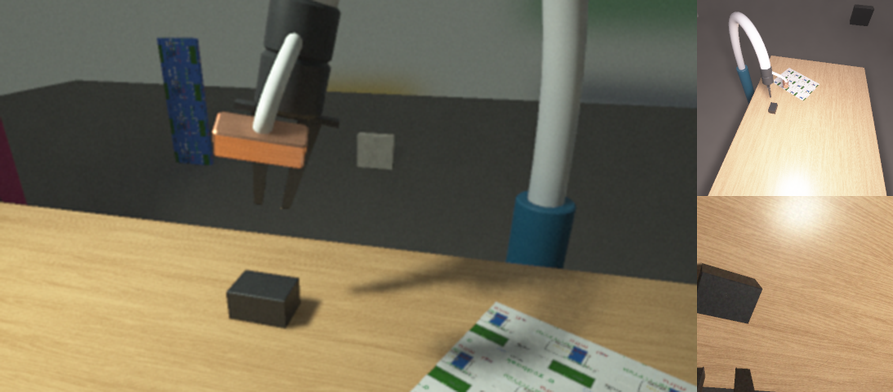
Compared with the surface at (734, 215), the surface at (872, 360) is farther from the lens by 20.8 cm.
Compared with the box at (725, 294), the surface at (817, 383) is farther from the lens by 18.4 cm.
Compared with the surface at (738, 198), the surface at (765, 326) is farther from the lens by 7.5 cm.
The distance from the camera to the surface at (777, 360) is 28.8 cm.
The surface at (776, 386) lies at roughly 31.3 cm from the camera.
